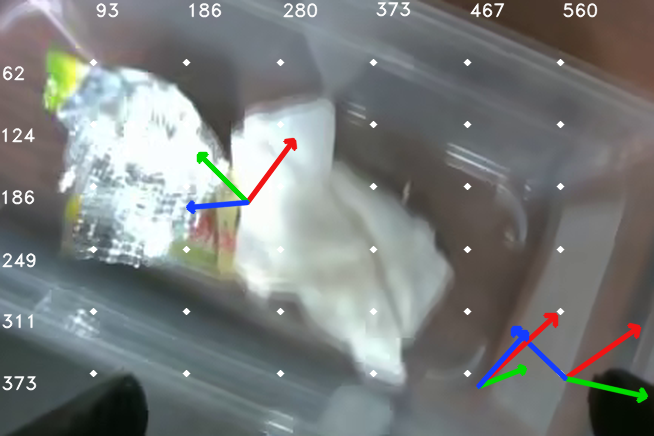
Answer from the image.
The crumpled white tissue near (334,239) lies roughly 12.4 centimetres from the fingertips.
